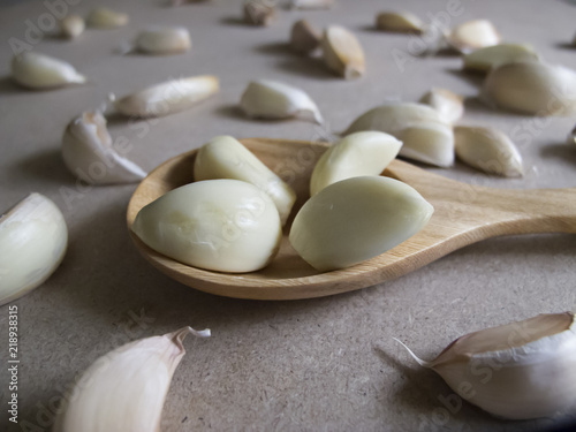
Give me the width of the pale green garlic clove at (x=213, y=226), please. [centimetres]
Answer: ~1.7 centimetres.
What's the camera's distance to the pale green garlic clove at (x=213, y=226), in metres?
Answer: ~0.135 metres.
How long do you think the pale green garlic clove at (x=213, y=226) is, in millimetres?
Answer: ~28 millimetres.
